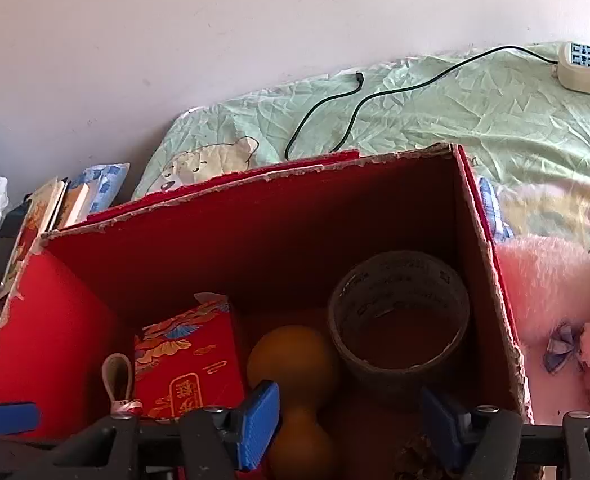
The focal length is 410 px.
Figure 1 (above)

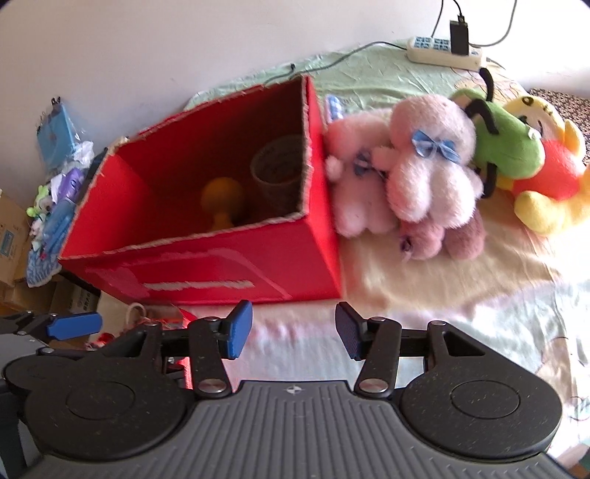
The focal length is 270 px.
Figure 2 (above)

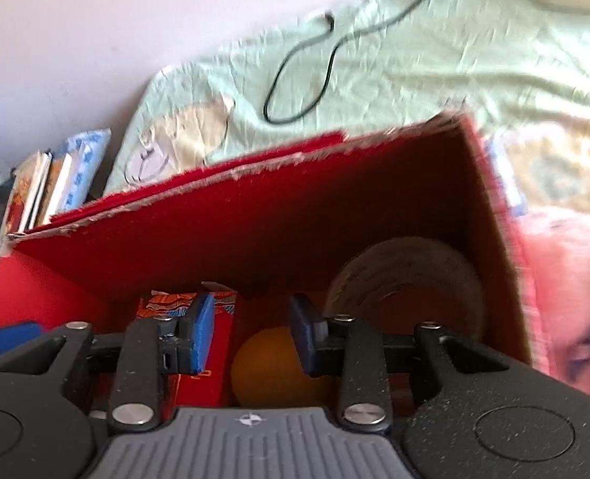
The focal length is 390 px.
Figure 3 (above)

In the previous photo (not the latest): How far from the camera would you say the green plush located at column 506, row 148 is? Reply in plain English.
The depth of the green plush located at column 506, row 148 is 17.2 cm.
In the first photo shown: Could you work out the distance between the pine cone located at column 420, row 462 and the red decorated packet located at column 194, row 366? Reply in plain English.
A string stretched from the pine cone located at column 420, row 462 to the red decorated packet located at column 194, row 366 would measure 15.0 cm.
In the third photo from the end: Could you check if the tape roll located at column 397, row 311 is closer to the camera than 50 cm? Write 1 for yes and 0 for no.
1
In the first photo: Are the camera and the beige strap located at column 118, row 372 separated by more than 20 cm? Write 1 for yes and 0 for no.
1
